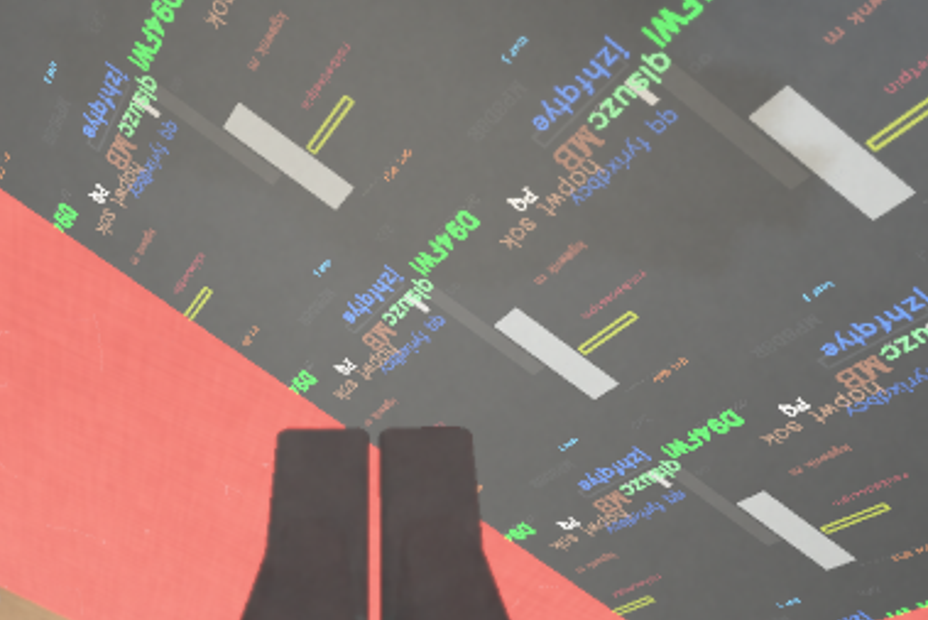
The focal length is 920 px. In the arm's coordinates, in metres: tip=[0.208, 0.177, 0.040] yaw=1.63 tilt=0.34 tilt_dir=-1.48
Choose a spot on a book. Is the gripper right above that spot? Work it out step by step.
Book: pixel (583, 104)
Going straight down, the gripper lands at: (521, 113)
Offset right in the image ≈ 0.009 m
Offset up in the image ≈ 0.004 m
Image right, in the arm's axes = (cos(yaw), sin(yaw)) = (cos(1.63), sin(1.63)) = (-0.059, 0.998)
Image up, in the arm's axes = (-sin(yaw), cos(yaw)) = (-0.998, -0.059)
Move = offset right × image right + offset up × image up = 0.009 × (-0.059, 0.998) + 0.004 × (-0.998, -0.059) = (-0.005, 0.009) m
Goal = tip + move = (0.208, 0.177) + (-0.005, 0.009) = (0.203, 0.186) m
Length of the move = √((-0.005)² + 0.009²) = 0.010 m
Lined up (within 0.02 m)? 0.010 < 0.02, so yes
